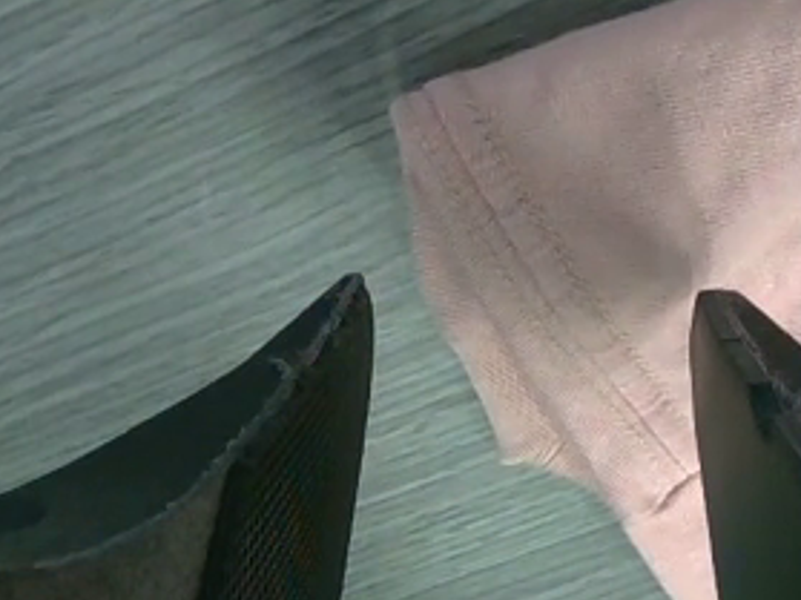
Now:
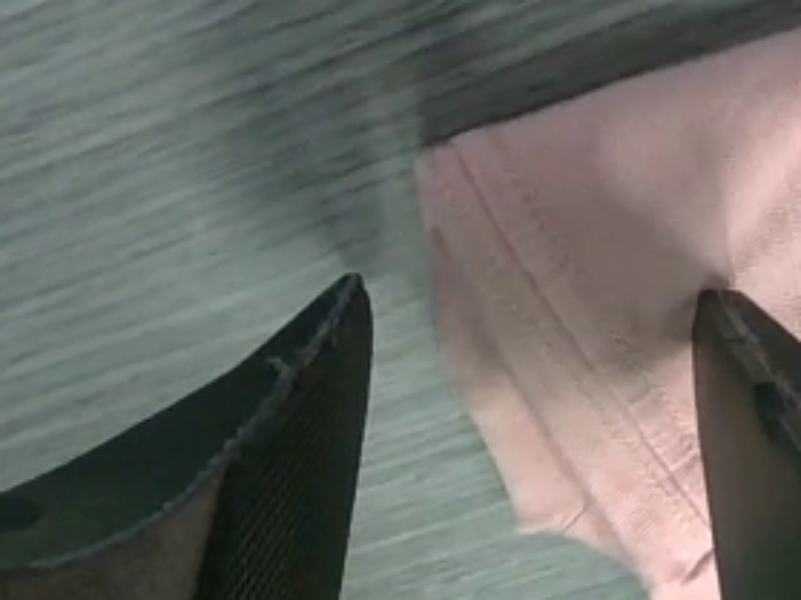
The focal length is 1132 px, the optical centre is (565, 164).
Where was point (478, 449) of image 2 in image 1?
[470, 397]
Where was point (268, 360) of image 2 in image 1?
on the gripper
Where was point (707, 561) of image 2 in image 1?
[677, 500]
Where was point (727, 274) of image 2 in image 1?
[680, 209]
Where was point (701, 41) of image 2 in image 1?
out of view
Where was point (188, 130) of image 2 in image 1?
[190, 101]
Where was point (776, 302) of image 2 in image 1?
[728, 235]
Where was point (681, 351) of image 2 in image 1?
[645, 285]
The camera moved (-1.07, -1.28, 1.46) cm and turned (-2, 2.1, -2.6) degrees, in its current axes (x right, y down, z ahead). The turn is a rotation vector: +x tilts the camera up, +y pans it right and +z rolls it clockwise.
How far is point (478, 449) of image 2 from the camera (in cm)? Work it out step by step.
Same point in image 1: (470, 397)
Lens distortion: small
Without the rotation = (470, 397) rotated by (2, -2.1, 2.6) degrees = (419, 351)
Shift in y = 351 - 449 = -98 px
Pixels from centre = 351 - 164 = 187 px
Depth = (focal length · move down - pixels from centre · move ahead) / shift = (1132 · (-1.28) - 187 · 1.46) / (-98) = (-1448.96 - 273.02) / (-98) = -1721.98 / (-98) = 17.6 cm
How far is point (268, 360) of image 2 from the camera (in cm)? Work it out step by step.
Same point in image 1: it moves with the camera, so can't triangulate
Depth ≈ 11.4 cm
